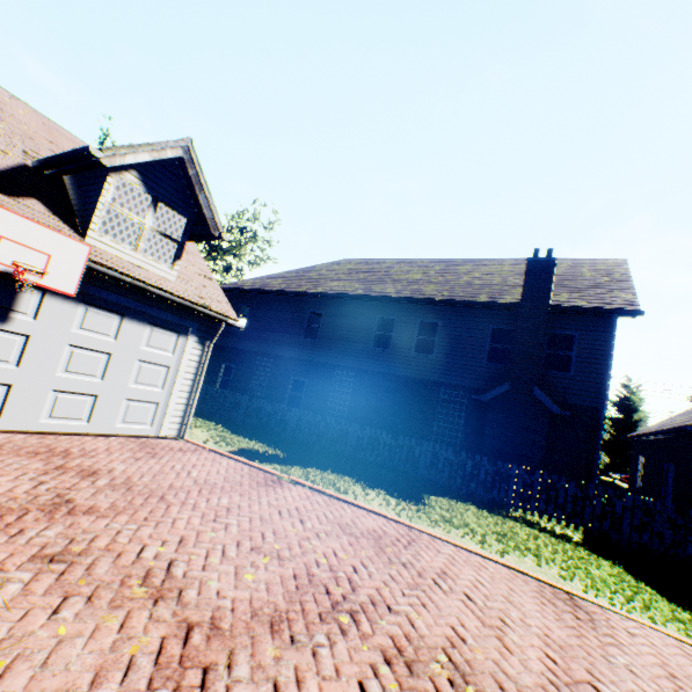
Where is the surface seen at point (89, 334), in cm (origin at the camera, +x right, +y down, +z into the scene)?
(-534, -24, 790)

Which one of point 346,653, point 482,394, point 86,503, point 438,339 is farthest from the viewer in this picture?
point 438,339

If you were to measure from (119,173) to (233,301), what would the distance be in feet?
46.0

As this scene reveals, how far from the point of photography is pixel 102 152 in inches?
289

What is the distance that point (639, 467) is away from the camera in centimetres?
1753

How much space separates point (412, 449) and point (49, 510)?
9.46 m

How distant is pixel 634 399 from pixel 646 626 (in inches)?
1348

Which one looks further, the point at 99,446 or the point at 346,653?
the point at 99,446

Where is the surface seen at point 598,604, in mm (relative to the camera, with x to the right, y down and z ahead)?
(3888, 3971, 5579)

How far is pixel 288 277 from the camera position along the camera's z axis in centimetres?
2249

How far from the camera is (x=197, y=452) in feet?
29.7

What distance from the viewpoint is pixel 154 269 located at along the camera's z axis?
9.08 meters

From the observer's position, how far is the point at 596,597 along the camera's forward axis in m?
5.88

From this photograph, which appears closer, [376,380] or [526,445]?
[526,445]

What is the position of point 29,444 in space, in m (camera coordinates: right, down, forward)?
(-5.55, 1.73, 6.65)

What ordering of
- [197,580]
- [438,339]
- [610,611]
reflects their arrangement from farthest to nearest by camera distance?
[438,339], [610,611], [197,580]

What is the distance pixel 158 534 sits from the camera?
174 inches

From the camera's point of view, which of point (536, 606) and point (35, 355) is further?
point (35, 355)

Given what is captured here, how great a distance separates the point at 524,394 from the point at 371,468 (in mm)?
6011

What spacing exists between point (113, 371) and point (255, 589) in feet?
21.5

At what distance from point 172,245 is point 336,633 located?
9558 mm

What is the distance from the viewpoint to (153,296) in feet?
28.8

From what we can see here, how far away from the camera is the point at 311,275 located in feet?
73.1
